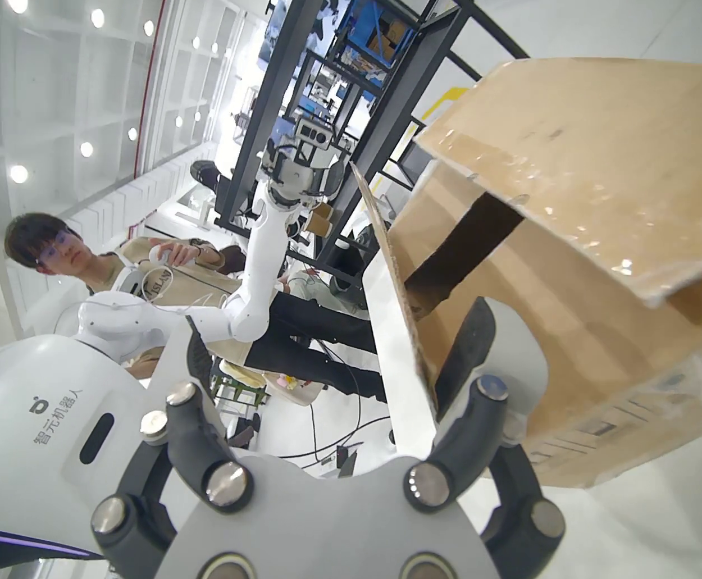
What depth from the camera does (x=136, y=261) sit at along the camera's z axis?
2.937 ft

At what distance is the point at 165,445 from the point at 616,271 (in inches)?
6.41

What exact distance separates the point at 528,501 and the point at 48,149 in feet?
16.378

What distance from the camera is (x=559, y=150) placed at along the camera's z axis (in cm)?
15.6

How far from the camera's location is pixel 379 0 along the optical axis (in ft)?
2.534

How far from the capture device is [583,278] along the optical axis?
14.0 centimetres

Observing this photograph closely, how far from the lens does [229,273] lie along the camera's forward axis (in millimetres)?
1154

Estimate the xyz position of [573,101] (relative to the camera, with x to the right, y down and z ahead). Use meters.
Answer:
(0.149, -0.125, 0.171)

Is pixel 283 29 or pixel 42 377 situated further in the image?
pixel 283 29

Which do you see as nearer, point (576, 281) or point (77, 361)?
point (576, 281)

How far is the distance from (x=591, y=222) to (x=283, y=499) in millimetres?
155

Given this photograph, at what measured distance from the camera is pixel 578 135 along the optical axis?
0.153 m

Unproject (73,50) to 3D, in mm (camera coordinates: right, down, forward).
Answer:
(-3258, -2819, 2645)

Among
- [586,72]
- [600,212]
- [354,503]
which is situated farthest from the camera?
[586,72]

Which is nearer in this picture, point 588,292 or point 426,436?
point 588,292

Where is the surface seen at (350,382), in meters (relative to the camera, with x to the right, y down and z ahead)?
(-0.011, 0.449, 1.265)

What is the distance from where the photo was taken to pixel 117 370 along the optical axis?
0.385 metres

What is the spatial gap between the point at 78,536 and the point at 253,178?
2.882 feet

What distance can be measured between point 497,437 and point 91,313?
62.1 centimetres

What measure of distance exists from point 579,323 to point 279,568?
15.9 cm

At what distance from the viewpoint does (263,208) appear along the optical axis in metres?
0.559

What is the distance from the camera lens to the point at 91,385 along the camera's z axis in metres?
0.341

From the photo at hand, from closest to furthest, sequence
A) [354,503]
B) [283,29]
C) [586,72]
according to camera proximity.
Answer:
[354,503], [586,72], [283,29]
